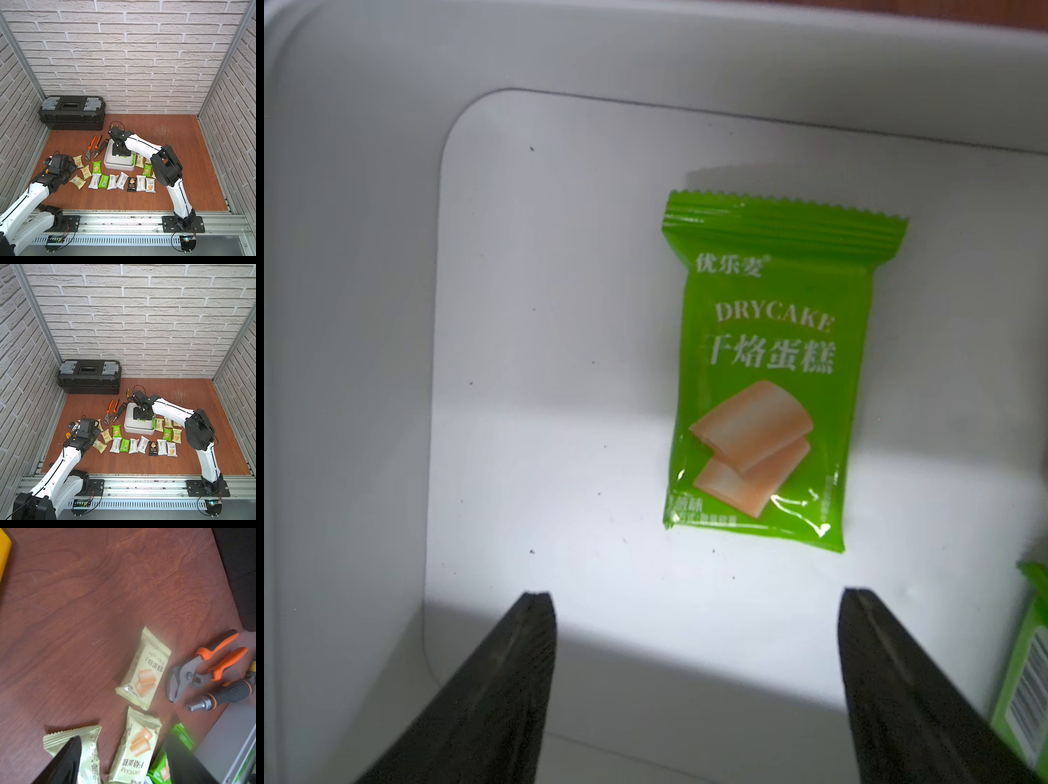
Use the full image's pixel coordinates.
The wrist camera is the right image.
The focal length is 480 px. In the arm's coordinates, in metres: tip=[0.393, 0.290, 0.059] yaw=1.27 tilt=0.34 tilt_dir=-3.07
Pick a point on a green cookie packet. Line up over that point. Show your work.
Green cookie packet: pixel (761, 373)
Going straight down, the gripper lands at: (723, 541)
Error right in the picture ≈ 0.009 m
Error up in the picture ≈ 0.042 m
Picture right, in the arm's axes = (cos(yaw), sin(yaw)) = (cos(1.27), sin(1.27)) = (0.296, 0.955)
Picture up, in the arm's axes = (-sin(yaw), cos(yaw)) = (-0.955, 0.296)
Move = error right · picture right + error up · picture up = 0.009 · (0.296, 0.955) + 0.042 · (-0.955, 0.296) = (-0.037, 0.021) m
Target = tip + move = (0.393, 0.290) + (-0.037, 0.021) = (0.356, 0.311) m
Distance to move = √((-0.037)² + 0.021²) = 0.043 m
Lined up to begin with (within 0.02 m)? 0.043 ≥ 0.02, so no
